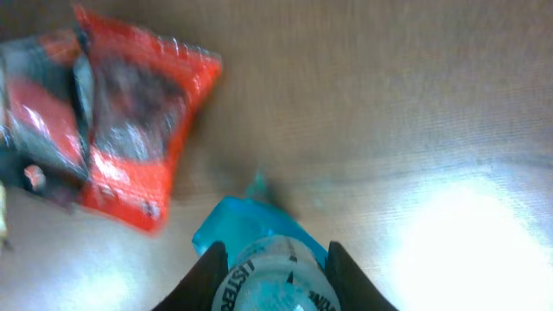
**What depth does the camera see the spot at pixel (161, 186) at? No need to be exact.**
Roughly 0.23m from the viewpoint.

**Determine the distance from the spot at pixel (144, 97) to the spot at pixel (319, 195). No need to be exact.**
Around 0.16m, point to point.

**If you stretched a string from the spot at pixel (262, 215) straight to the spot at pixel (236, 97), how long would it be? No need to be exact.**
Straight line: 0.10m.

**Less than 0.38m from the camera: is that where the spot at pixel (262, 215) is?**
Yes

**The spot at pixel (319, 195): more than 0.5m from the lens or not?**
No

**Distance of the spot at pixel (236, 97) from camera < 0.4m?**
Yes

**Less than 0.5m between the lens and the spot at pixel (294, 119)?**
Yes

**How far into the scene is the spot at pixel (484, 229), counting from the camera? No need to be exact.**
It's roughly 0.23m from the lens.

